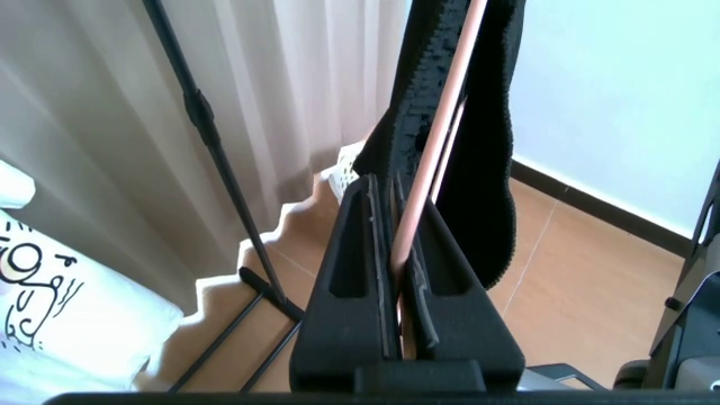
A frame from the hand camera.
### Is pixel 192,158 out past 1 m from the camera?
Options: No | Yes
No

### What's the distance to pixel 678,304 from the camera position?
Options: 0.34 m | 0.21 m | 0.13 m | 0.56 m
0.34 m

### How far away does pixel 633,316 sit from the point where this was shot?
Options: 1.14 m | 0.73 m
1.14 m

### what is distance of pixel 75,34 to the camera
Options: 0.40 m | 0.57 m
0.57 m

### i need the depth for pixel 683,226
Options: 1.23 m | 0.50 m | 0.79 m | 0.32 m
1.23 m

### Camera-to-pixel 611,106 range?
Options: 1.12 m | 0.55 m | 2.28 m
1.12 m

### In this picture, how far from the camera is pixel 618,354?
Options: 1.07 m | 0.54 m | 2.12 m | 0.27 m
1.07 m

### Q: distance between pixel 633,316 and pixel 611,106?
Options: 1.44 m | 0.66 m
0.66 m

